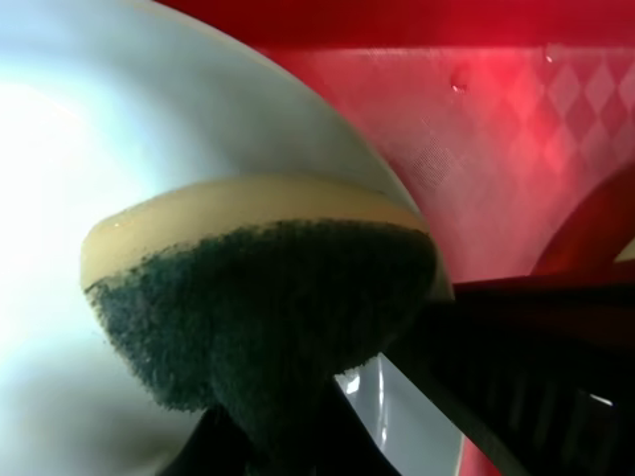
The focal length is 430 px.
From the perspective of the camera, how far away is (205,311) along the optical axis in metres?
0.061

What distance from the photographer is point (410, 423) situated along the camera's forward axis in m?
0.112

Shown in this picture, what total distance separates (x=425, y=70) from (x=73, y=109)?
0.267ft

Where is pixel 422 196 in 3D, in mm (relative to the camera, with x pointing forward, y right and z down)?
(115, 27, -11)

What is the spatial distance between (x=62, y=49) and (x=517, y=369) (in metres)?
0.089

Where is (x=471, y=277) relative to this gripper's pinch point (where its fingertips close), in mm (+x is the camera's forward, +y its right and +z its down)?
(36, 54, -22)

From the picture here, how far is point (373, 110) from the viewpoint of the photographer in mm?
103

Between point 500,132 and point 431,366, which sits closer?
point 431,366

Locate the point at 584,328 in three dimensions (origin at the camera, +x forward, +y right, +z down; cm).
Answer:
(6.6, 3.9, 1.3)

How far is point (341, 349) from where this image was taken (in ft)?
0.230

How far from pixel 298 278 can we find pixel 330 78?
0.171 feet

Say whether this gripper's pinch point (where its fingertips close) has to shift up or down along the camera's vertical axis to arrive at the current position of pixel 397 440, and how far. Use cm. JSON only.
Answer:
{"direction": "down", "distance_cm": 1.9}

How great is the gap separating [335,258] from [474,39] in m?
0.080

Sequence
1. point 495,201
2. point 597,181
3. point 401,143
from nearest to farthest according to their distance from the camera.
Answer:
point 401,143
point 495,201
point 597,181

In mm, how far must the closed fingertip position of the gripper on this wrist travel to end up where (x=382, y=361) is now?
30

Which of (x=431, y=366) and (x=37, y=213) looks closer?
(x=37, y=213)

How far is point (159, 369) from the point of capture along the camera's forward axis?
0.063 meters

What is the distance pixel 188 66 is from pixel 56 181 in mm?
29

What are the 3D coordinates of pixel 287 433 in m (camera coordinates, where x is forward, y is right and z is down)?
(0.067, -0.005, 0.031)

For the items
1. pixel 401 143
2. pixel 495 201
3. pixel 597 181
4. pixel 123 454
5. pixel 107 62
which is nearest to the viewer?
pixel 107 62

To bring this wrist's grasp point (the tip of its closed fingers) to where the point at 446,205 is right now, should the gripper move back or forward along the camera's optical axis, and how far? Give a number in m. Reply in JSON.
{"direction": "forward", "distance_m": 0.025}

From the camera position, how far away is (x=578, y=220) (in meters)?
0.151

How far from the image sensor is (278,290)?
0.064 metres

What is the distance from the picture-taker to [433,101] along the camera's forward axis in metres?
0.111

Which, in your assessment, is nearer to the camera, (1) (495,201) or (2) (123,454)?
(2) (123,454)

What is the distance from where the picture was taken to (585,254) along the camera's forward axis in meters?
0.156

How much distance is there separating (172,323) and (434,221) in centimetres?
8.0
